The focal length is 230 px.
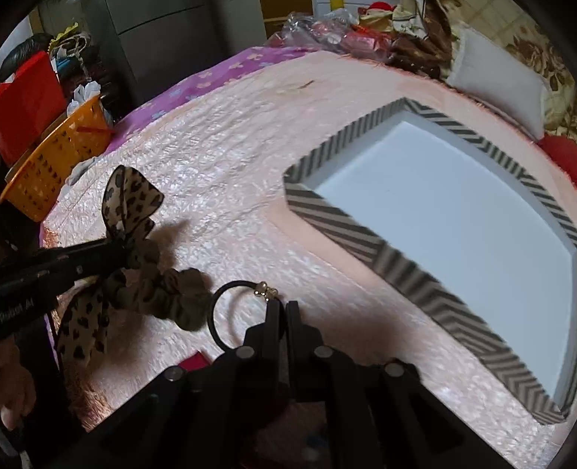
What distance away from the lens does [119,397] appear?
0.325ft

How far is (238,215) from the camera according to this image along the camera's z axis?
7.16 inches

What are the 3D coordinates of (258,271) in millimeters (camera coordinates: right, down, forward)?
(-20, 25, 152)

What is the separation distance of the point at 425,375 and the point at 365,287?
0.07 m

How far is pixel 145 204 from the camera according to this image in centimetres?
13.2

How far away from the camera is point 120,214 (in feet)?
0.38

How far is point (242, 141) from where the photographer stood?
0.25 m

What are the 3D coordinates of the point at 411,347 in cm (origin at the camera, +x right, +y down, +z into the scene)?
(7.6, 6.8, 11.3)

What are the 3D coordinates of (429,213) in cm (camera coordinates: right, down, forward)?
(11.8, -1.9, 16.4)

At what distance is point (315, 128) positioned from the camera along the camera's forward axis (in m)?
0.25

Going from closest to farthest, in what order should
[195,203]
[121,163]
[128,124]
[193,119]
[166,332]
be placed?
[166,332]
[195,203]
[121,163]
[193,119]
[128,124]

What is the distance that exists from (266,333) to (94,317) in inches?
4.33

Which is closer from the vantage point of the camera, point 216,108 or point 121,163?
point 121,163

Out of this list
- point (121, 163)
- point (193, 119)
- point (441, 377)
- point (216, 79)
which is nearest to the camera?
point (441, 377)

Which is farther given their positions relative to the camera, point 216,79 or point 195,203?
point 216,79

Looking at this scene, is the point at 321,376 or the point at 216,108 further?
the point at 216,108

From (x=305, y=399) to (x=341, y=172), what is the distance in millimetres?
179

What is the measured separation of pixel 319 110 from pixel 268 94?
0.11 metres

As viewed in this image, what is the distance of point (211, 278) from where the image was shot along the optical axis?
0.15 meters

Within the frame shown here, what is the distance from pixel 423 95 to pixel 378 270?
0.41 metres

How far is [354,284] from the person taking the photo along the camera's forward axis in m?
0.14

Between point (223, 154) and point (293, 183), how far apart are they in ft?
0.43

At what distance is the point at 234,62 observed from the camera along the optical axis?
0.49 m
